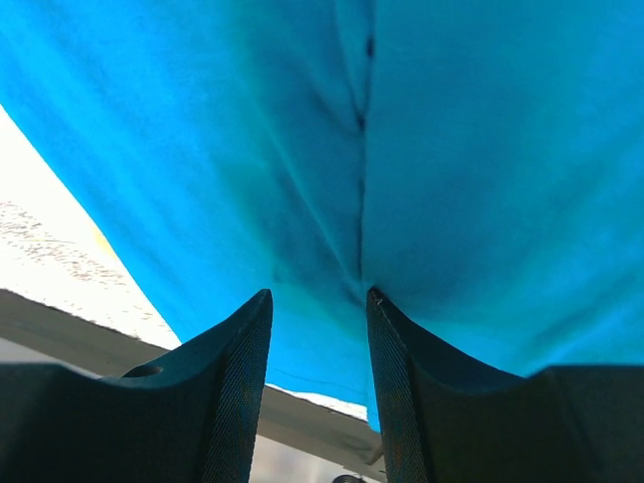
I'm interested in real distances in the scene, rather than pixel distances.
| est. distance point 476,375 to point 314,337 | 12 centimeters |
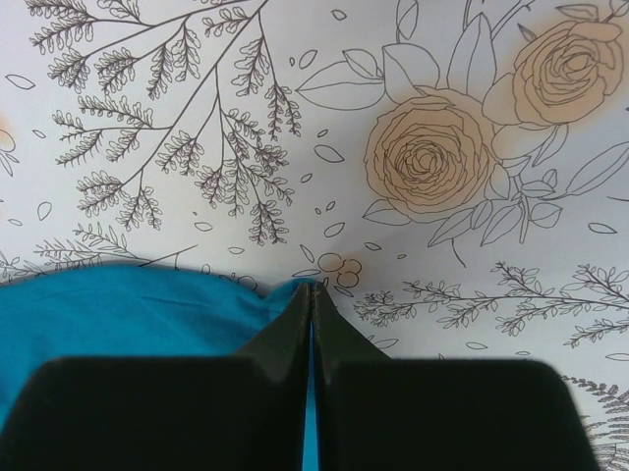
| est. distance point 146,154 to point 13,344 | 14 centimeters |
